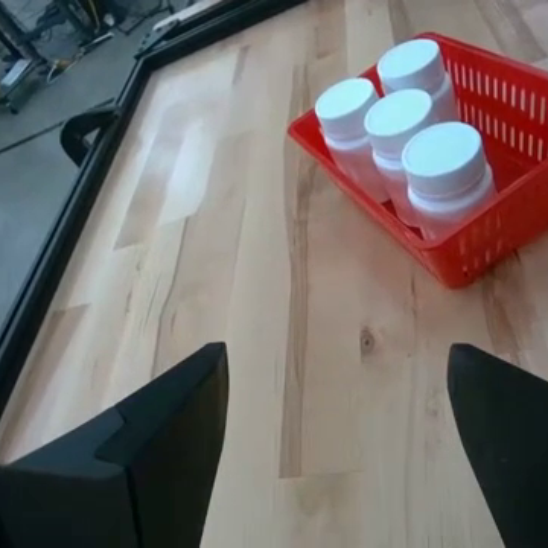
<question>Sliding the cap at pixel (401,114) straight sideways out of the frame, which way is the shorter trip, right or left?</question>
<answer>right</answer>
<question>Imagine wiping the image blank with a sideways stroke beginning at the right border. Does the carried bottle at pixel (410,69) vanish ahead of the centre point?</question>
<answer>yes</answer>
